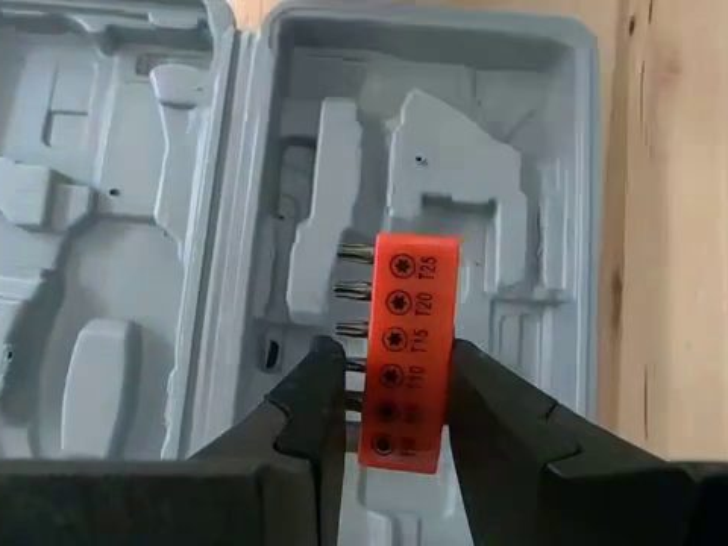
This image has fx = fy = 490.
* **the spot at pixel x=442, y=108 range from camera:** 177 mm
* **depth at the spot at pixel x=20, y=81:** 185 mm
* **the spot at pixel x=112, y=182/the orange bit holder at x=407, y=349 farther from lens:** the spot at pixel x=112, y=182
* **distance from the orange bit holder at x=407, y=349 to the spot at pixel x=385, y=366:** 5 mm
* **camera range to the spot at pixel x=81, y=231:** 175 mm
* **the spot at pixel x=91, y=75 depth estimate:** 186 mm
